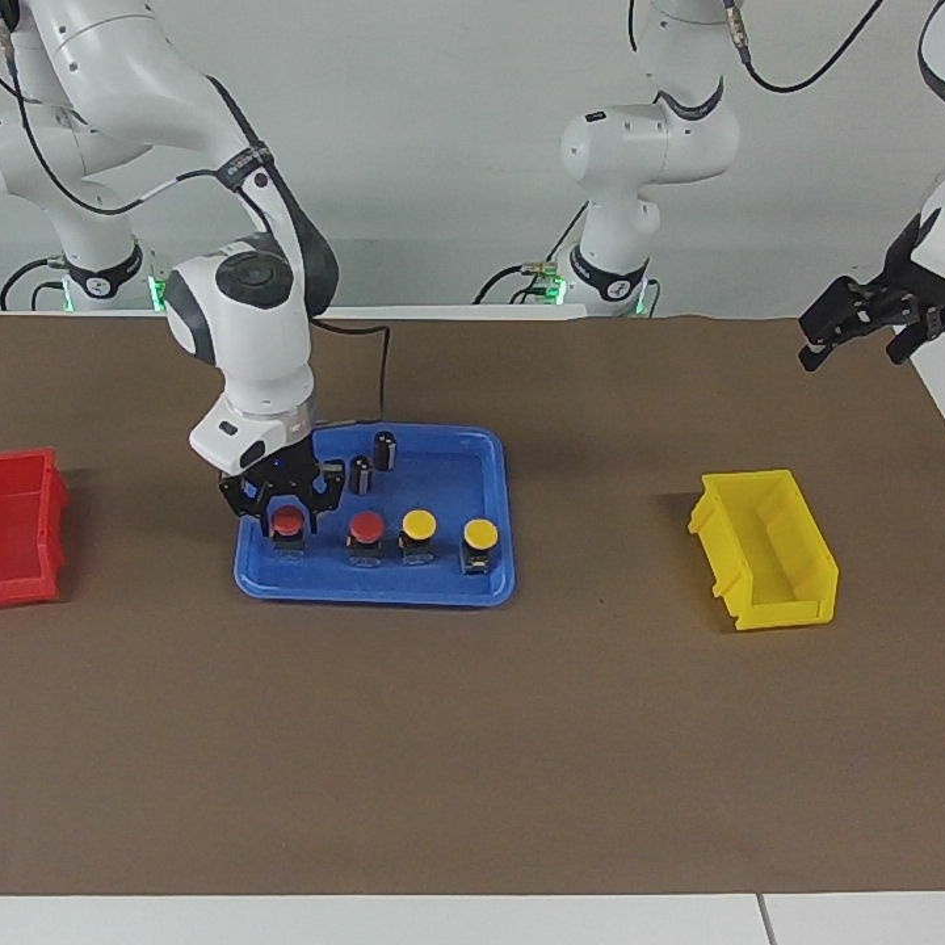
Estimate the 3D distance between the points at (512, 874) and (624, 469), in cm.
53.5
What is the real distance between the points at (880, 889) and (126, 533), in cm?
89.8
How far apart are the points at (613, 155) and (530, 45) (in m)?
0.57
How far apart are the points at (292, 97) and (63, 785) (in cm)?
133.9
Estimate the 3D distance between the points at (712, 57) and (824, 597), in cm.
67.7
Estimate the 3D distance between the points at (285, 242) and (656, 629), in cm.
61.0
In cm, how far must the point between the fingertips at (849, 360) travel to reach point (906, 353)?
4.7
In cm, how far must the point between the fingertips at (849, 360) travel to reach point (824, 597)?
31.1
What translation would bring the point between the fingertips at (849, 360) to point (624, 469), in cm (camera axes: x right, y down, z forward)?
-10.7, 10.2, 31.9
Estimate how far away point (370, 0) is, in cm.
146.8
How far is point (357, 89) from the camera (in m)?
1.60
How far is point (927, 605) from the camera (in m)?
0.98
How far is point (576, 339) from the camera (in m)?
1.22
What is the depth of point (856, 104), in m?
1.67
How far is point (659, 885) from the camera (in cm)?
78.8
